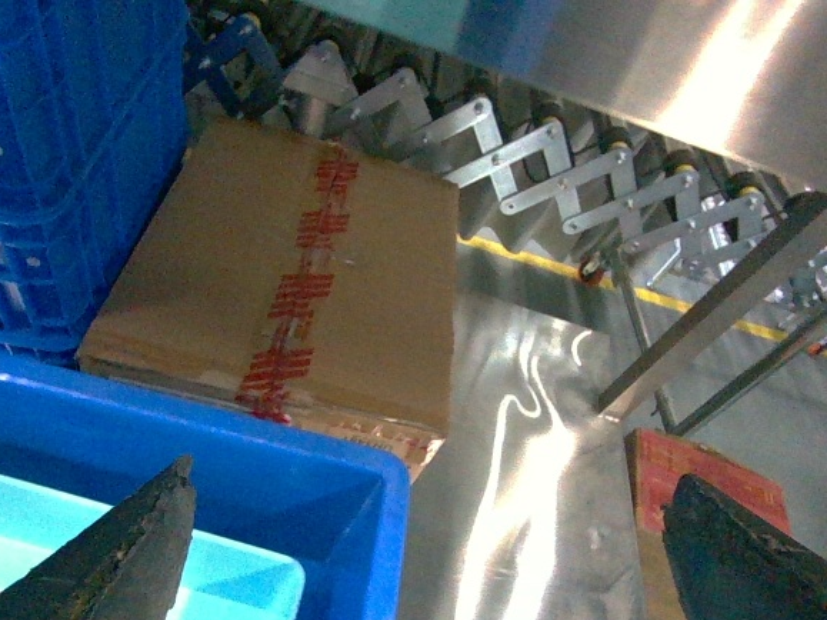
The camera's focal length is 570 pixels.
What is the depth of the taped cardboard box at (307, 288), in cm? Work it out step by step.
Real size ≈ 36.8 cm
Opposite edges: (144, 236), (451, 335)
Apparent size = sqrt((451 - 144)^2 + (335 - 236)^2) = 323 px
Depth = focal length * real size / apparent size = 570 * 36.8 / 323 = 64.9 cm
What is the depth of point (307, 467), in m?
0.36
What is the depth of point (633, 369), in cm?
83.6
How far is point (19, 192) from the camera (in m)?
0.42
